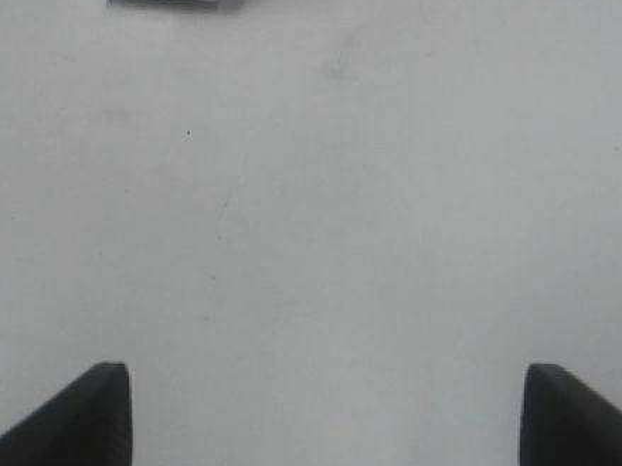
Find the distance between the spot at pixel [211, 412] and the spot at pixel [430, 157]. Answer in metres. 0.197 m.
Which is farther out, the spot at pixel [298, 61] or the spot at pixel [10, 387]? The spot at pixel [298, 61].
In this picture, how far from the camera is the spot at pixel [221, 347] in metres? 0.363 m.
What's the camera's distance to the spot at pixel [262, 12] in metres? 0.498 m.
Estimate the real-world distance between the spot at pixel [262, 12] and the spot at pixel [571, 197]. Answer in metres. 0.246 m.
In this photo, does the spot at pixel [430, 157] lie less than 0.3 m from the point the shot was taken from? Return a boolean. False
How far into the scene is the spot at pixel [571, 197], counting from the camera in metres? 0.410 m.
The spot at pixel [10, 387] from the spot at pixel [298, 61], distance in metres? 0.263 m.
